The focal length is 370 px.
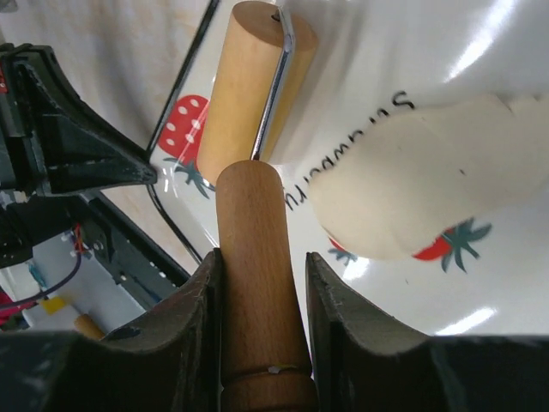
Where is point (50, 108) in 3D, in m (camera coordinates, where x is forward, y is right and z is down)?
(0.257, -0.154, -0.067)

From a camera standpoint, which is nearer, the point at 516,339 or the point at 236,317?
the point at 516,339

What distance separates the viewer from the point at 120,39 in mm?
276

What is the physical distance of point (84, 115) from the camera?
27.6 centimetres

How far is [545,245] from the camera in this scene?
0.495 ft

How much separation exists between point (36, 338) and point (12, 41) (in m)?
0.482

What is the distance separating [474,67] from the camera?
0.452 ft

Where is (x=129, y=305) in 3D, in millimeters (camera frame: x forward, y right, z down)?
(555, -216, 148)

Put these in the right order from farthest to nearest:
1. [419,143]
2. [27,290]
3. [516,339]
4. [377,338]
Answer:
[27,290] → [419,143] → [377,338] → [516,339]

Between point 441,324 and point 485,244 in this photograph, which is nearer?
point 485,244

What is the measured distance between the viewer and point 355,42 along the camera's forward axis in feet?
0.533

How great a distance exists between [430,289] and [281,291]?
4.66 inches

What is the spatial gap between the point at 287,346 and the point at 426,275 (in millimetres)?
121

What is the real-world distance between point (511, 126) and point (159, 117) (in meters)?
0.240

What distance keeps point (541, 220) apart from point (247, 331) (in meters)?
0.128

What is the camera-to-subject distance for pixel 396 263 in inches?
8.04

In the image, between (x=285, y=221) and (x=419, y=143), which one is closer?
(x=285, y=221)

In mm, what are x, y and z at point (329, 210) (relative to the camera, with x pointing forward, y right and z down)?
(215, 32, 3)

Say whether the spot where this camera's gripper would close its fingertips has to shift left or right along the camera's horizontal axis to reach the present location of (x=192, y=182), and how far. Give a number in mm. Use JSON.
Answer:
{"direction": "left", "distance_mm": 65}

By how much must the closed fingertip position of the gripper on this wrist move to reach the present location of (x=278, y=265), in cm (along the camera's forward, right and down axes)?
(-2.8, 0.2, -0.2)

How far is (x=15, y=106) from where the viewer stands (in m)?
0.242

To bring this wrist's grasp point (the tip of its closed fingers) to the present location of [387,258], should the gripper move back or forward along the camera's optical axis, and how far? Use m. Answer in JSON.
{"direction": "forward", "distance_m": 0.056}

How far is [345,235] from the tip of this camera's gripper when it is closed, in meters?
0.079

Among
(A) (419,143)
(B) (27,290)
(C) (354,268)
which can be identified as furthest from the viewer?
(B) (27,290)

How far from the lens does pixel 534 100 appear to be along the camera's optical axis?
0.427ft

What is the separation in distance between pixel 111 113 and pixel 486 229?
0.311 meters

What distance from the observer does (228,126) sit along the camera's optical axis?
0.180 metres
